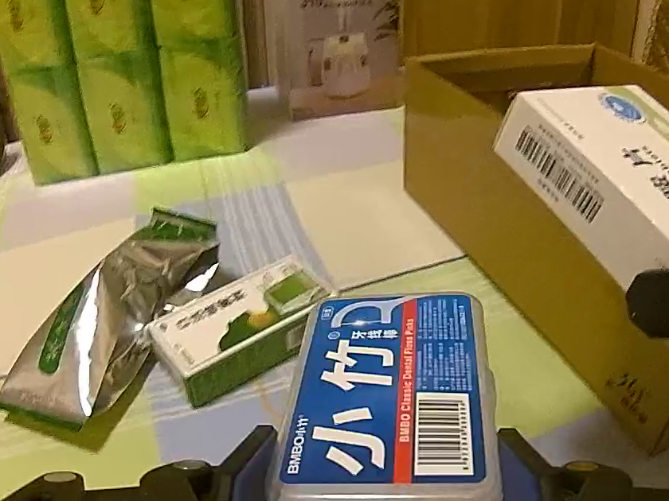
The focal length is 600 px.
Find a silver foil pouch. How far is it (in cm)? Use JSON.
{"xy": [114, 315], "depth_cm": 34.2}
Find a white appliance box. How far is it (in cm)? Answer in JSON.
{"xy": [341, 29], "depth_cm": 61.0}
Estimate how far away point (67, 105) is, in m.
0.509
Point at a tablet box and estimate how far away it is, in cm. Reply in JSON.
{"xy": [647, 188], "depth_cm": 17.1}
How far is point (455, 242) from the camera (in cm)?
46.7
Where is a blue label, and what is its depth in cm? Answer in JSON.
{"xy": [389, 418], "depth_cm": 13.5}
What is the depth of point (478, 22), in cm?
83.4
